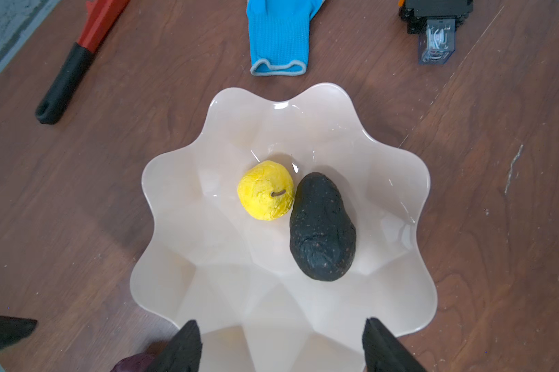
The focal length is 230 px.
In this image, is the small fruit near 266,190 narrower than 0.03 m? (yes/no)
no

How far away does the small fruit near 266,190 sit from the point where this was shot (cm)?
20.4 cm, roughly.

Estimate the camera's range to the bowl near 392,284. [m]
0.187 m, roughly.

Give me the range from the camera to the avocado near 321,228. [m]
It's 0.188 m away.

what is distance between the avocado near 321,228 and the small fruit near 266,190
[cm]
approx 5.7 cm

